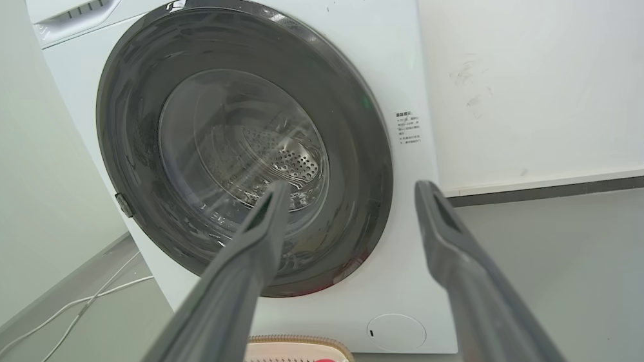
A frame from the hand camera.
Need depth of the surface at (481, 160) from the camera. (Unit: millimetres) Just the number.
1030
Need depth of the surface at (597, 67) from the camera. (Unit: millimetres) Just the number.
828
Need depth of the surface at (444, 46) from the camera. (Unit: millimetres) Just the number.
915
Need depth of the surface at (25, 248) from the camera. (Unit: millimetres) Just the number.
1105
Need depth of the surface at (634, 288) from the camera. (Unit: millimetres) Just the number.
642
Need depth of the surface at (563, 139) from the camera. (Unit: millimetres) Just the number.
936
